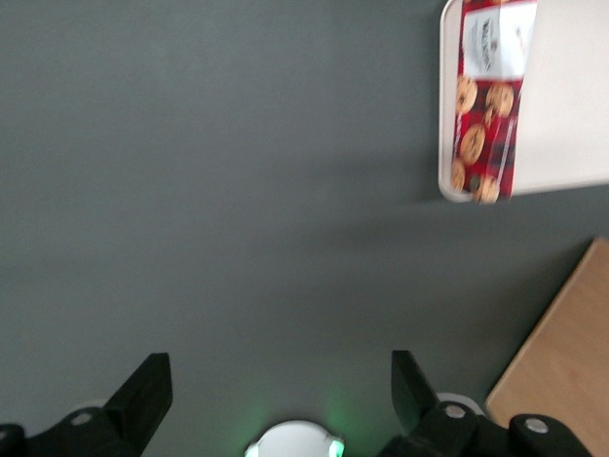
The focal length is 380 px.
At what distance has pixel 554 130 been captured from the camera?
0.518 meters

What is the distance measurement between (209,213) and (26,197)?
0.826ft

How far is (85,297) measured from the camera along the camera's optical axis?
58.9 centimetres

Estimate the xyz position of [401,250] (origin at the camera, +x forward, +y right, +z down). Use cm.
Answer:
(57.9, 14.9, 3.4)

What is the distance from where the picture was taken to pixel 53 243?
553 mm

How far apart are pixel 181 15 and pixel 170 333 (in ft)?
1.532

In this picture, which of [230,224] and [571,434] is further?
[230,224]

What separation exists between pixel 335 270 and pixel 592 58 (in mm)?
441

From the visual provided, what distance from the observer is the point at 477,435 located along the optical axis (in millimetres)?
97

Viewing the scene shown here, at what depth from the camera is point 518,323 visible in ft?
2.099

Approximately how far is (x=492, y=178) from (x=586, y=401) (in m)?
0.353

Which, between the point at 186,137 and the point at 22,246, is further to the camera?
the point at 22,246

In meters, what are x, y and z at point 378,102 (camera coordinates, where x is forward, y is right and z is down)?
(0.497, 0.097, -0.165)

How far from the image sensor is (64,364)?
0.637m

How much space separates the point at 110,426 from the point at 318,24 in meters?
0.474

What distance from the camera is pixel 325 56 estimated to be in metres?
0.473

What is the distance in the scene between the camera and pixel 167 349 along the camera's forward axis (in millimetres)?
633

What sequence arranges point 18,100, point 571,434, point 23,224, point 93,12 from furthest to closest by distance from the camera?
point 23,224 > point 18,100 > point 93,12 > point 571,434

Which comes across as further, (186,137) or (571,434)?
(186,137)

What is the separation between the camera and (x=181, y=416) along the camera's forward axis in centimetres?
69.1

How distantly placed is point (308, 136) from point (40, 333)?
0.535 metres

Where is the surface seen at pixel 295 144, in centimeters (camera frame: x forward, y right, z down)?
(51.3, -1.2, -11.3)

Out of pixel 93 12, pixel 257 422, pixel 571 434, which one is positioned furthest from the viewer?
pixel 257 422
